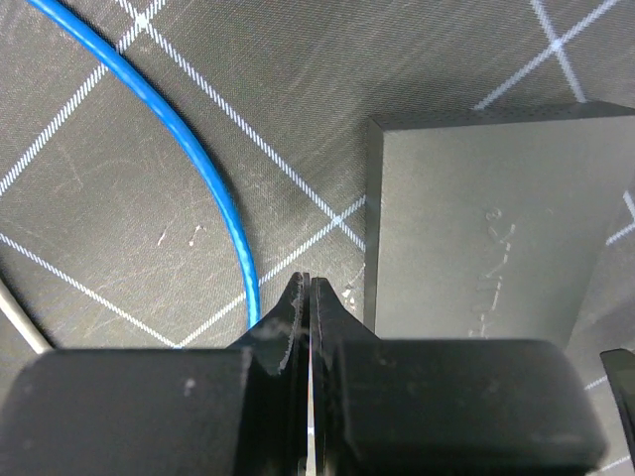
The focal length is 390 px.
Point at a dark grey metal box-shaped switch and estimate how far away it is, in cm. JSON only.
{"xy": [492, 203], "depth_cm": 14.8}
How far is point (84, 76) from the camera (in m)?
0.137
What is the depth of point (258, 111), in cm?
14.8
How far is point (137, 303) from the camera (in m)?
0.185
